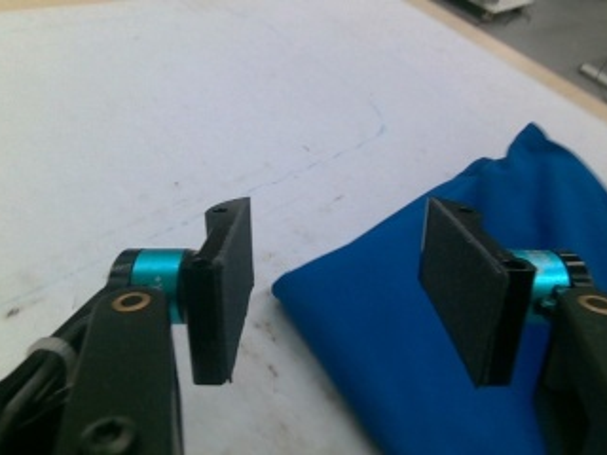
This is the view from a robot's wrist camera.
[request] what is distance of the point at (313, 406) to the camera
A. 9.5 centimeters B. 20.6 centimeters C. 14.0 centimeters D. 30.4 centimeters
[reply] C
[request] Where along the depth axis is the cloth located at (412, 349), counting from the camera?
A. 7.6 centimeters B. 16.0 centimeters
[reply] B
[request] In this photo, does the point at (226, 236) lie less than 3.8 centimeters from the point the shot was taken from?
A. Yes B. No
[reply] B
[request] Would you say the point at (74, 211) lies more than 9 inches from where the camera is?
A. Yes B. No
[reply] B
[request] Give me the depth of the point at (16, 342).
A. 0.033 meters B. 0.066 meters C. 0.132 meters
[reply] C
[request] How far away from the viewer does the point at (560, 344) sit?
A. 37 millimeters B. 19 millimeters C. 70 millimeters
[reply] C
